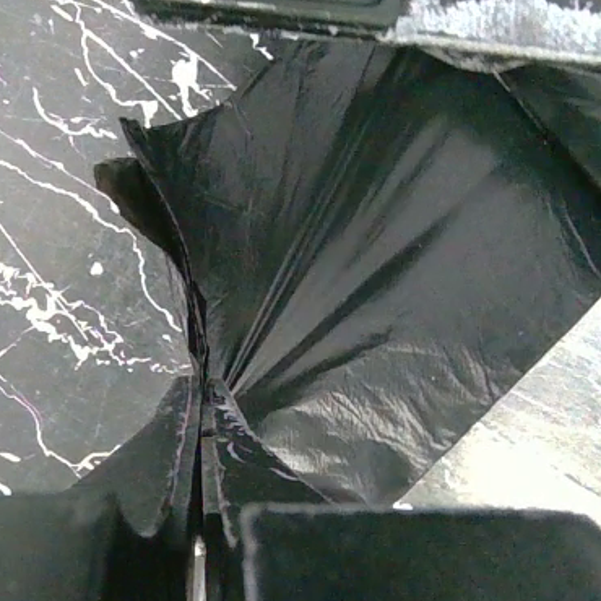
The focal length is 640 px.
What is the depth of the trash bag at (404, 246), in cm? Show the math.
Actual size ≈ 13.8 cm
Opposite edges: (246, 87), (527, 369)
Size in the image = √((527 - 246)² + (369 - 87)²) = 398 px
Distance from the camera = focal length · actual size / size in the image = 640 · 13.8 / 398 = 22.2 cm
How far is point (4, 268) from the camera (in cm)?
27.3
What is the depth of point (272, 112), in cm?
22.4
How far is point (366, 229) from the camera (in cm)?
21.7
